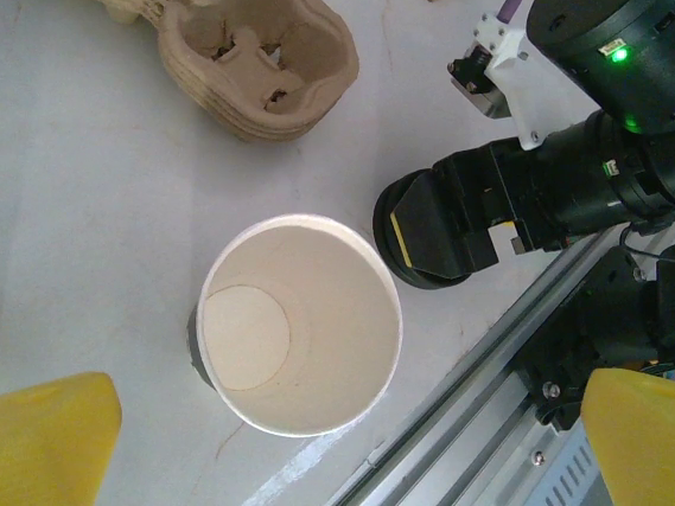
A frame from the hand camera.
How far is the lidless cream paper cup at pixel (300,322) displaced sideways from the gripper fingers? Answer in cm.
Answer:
2.8 centimeters to the left
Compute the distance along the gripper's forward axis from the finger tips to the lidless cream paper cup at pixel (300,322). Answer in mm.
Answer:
Around 156 millimeters
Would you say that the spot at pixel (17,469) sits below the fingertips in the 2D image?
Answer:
Yes
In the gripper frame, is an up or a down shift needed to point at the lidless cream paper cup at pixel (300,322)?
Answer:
Down
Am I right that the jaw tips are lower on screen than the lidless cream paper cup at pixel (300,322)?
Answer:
Yes
